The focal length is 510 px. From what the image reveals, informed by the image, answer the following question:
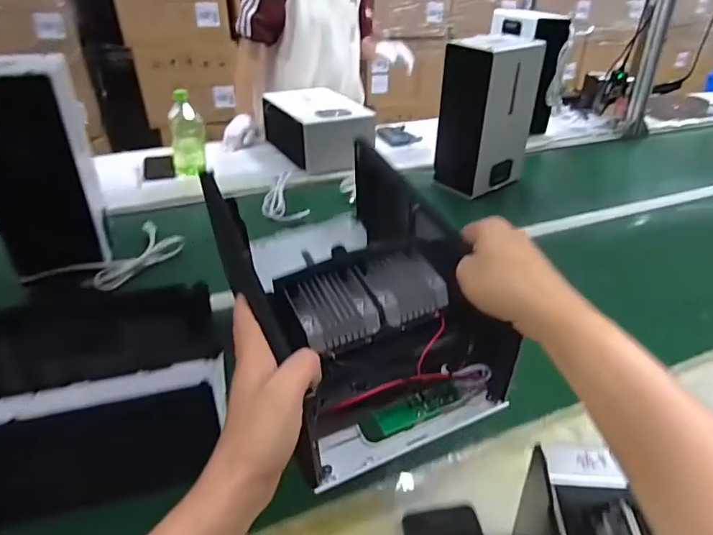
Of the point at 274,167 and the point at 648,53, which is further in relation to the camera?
the point at 648,53

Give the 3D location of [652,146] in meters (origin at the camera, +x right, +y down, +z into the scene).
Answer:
(1.015, -0.415, 1.685)

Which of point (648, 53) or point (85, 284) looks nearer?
point (85, 284)

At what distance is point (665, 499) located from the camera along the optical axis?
0.258 meters

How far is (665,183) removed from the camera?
1.754m

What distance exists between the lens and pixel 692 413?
254mm

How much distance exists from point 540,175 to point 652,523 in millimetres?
1491

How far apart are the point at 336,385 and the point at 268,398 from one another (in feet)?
0.368

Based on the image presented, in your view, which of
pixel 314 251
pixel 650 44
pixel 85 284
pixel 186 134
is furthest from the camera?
pixel 650 44

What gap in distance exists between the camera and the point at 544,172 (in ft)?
5.323

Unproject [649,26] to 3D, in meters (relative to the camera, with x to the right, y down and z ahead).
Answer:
(0.884, -0.726, 1.487)

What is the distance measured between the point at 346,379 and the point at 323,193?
92.0 cm

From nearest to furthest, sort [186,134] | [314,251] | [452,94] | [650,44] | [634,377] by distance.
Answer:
1. [634,377]
2. [314,251]
3. [452,94]
4. [186,134]
5. [650,44]

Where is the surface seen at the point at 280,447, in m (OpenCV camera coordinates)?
(-0.049, 0.116, 0.327)

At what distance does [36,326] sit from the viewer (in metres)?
0.648

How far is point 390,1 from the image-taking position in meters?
2.574

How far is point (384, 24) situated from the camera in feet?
8.603

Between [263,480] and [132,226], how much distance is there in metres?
0.976

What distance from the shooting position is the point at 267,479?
33.0cm

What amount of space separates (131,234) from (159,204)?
0.441 feet

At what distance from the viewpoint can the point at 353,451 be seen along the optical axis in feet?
1.495

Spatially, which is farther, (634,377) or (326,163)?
(326,163)

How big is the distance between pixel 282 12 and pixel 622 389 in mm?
1432
